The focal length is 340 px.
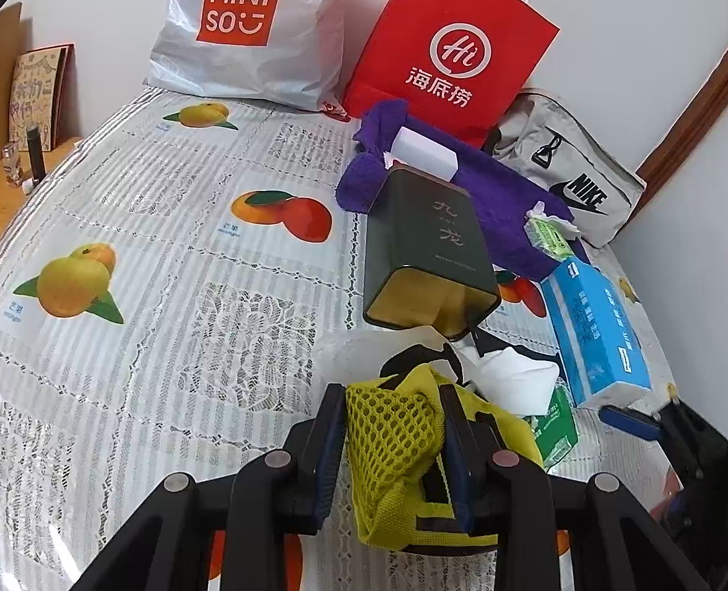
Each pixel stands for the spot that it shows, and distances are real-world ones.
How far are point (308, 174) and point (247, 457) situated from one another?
25.3 cm

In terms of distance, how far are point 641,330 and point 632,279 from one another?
0.30 metres

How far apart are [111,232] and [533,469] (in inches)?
10.61

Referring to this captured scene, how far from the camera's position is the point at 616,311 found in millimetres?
285

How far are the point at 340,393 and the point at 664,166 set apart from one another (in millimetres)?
924

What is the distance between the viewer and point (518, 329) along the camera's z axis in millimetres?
297

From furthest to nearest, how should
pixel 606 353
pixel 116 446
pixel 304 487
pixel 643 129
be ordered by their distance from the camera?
pixel 643 129 > pixel 606 353 > pixel 116 446 > pixel 304 487

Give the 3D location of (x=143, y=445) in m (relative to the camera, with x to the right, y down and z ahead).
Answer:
(-0.112, 0.073, 0.132)

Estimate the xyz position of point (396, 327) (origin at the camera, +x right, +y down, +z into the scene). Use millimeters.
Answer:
(23, 23, 238)

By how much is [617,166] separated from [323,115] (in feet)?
1.70

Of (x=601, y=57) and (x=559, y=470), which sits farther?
(x=601, y=57)

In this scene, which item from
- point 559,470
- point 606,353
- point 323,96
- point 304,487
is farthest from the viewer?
point 323,96

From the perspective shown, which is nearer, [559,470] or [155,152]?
[559,470]

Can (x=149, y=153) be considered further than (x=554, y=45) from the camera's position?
No

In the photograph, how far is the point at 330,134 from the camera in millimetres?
381

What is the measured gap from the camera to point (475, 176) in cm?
46.3

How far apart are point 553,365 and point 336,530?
0.17 m

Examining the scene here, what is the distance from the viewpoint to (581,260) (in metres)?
0.40

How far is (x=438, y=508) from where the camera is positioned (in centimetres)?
8.4

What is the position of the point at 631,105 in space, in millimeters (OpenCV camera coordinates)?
(566, -425, 484)

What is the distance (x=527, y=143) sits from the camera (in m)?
0.46

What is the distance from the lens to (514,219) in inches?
16.88

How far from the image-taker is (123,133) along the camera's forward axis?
0.25 m
